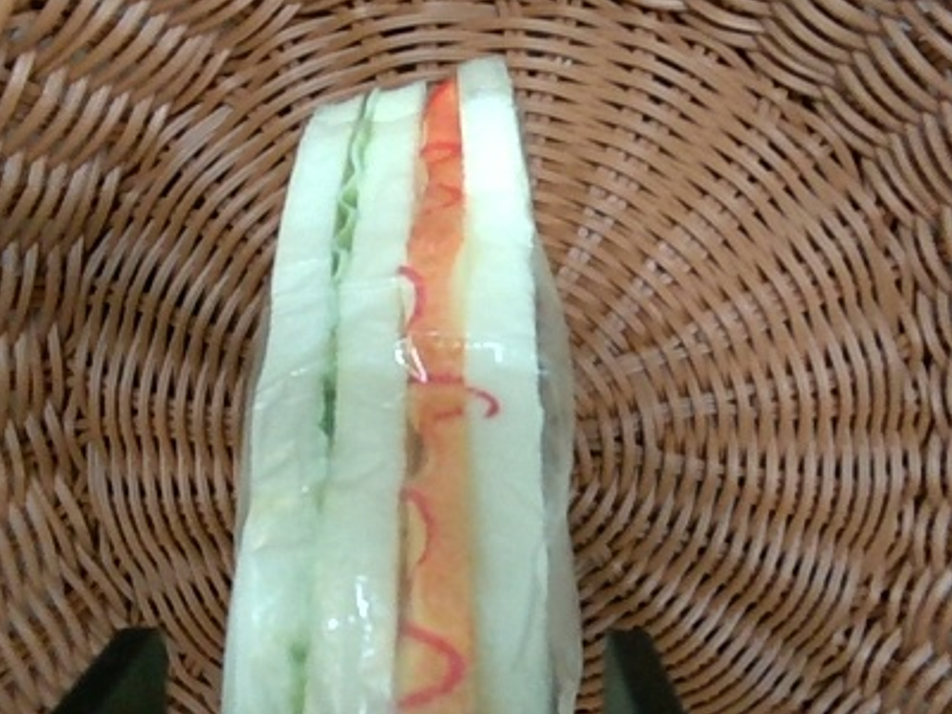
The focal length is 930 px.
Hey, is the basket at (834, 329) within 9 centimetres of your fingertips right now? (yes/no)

No.

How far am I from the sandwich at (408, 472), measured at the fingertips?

Something like 4.5 centimetres.

